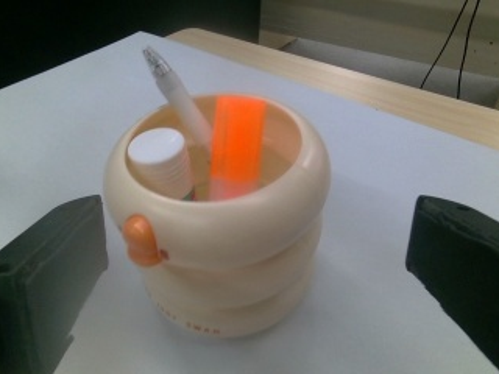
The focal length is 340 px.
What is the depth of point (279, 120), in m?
0.17
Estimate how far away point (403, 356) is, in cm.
16.9
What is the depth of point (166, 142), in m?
0.15
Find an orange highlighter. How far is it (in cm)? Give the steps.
Location: (240, 111)
Edges: (213, 147), (261, 151)
Apparent size = √((261 - 213)² + (151 - 147)²) = 48 px
Real size ≈ 2.3 cm
Distance from the camera = focal length × real size / apparent size = 340 × 2.3 / 48 = 16.3 cm
